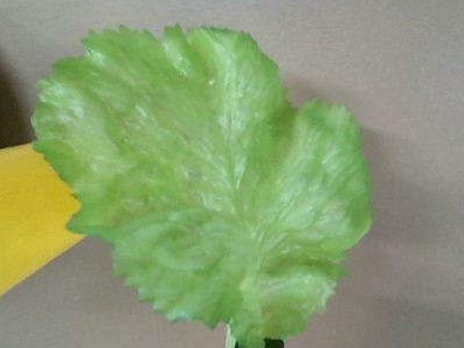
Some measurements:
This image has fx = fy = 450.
[request] Can I get the width of the lettuce leaf seen at (227,194)? Give it in millimetres. Roughly is fine. Format: JSON
[reply] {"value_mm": 102}
[request] What's the range from the camera to the lettuce leaf seen at (227,194)? Give it in millimetres. Roughly is fine. Format: JSON
[reply] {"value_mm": 132}
